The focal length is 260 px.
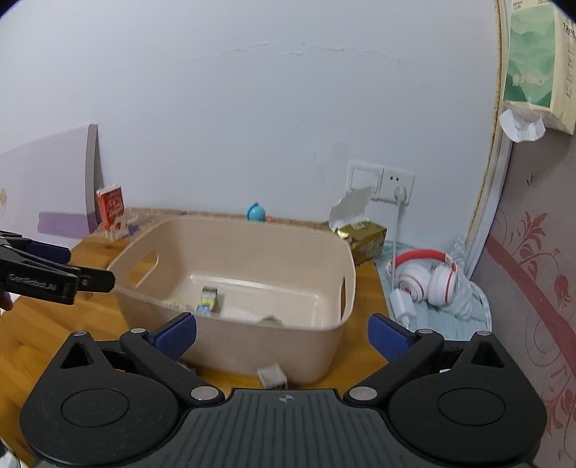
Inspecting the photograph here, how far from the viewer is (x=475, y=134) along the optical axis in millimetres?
531

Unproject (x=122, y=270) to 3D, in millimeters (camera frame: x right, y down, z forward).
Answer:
(-218, 23, 316)

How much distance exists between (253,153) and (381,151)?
1.074 feet

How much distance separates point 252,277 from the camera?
0.46 metres

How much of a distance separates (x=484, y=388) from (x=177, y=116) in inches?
30.83

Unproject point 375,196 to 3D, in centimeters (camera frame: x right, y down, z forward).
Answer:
(23.8, -15.0, 66.4)

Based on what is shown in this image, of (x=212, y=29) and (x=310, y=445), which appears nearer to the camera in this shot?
(x=310, y=445)

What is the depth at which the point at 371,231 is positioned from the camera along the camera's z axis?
0.54 m

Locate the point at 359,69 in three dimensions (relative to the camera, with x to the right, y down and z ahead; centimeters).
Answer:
(17.9, -43.9, 51.2)

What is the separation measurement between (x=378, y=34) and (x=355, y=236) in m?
0.50

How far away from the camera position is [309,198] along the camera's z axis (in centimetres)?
70.1

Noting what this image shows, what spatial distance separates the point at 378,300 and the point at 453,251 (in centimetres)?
38.7

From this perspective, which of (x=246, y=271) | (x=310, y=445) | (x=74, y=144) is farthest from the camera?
(x=74, y=144)

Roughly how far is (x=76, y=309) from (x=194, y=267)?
24.4 cm

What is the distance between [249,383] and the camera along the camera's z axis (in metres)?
0.30

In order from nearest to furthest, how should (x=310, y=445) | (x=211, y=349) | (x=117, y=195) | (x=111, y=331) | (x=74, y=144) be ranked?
(x=310, y=445)
(x=211, y=349)
(x=111, y=331)
(x=117, y=195)
(x=74, y=144)

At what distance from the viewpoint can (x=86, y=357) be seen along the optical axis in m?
0.07

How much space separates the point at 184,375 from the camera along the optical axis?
6.4cm

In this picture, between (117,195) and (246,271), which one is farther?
(117,195)

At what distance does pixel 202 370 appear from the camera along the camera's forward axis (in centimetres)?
31.3

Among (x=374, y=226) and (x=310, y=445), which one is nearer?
(x=310, y=445)

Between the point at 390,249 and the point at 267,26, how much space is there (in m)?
0.67

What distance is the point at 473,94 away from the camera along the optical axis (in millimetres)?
478
